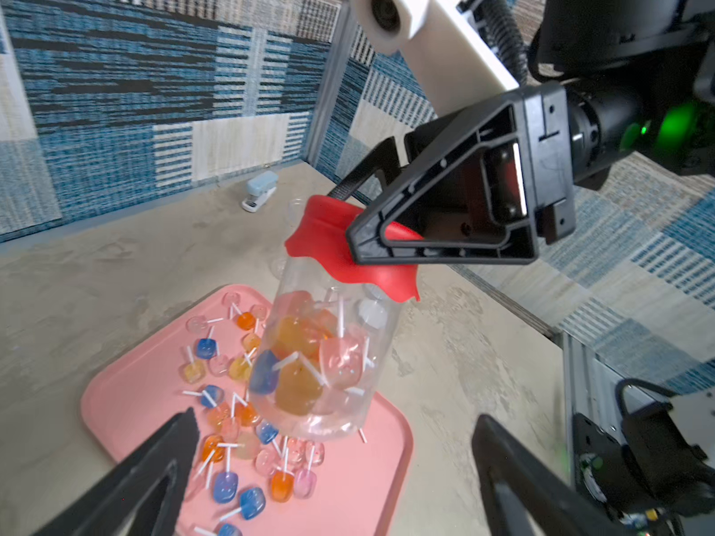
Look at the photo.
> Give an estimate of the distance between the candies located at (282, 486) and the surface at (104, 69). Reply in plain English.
The 3D distance between the candies located at (282, 486) and the surface at (104, 69) comes to 49.8 centimeters.
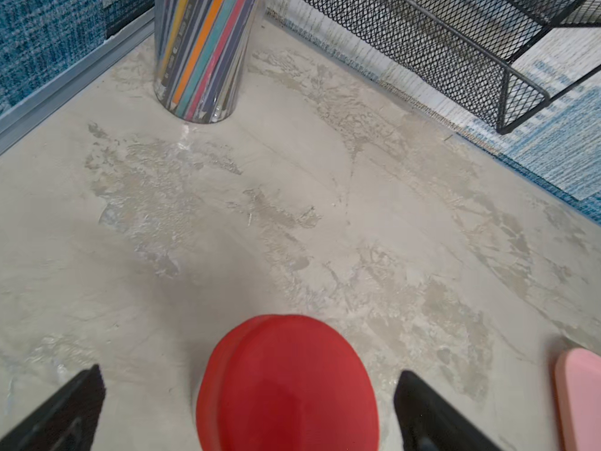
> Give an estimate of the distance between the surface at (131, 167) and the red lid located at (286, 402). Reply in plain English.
The 3D distance between the surface at (131, 167) and the red lid located at (286, 402) comes to 20.8 centimeters.
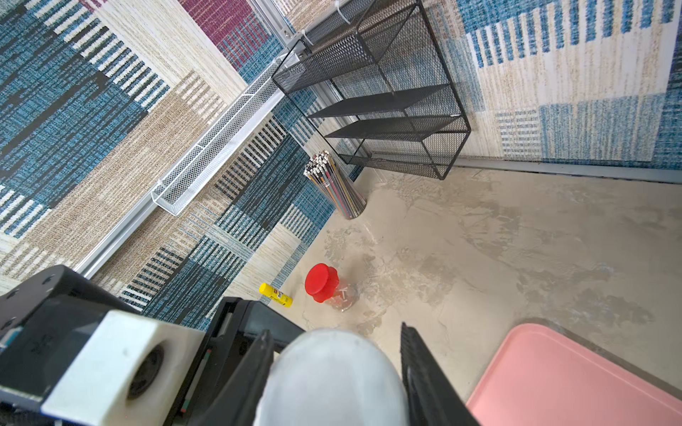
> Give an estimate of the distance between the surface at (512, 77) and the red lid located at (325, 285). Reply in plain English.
The 3D distance between the surface at (512, 77) and the red lid located at (325, 285) comes to 47.5 centimeters.
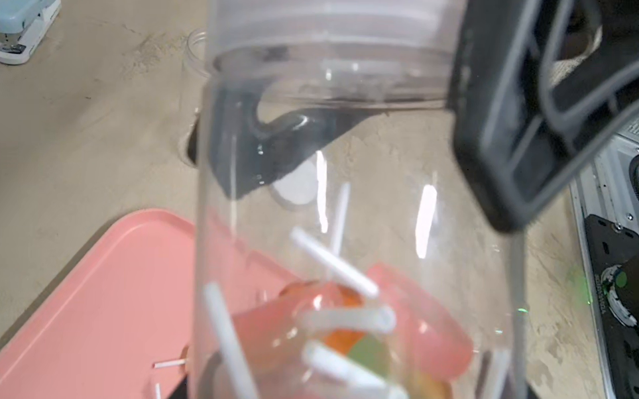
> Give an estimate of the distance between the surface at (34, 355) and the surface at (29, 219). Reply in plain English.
The 3D distance between the surface at (34, 355) and the surface at (29, 219) comes to 10.2 centimeters.
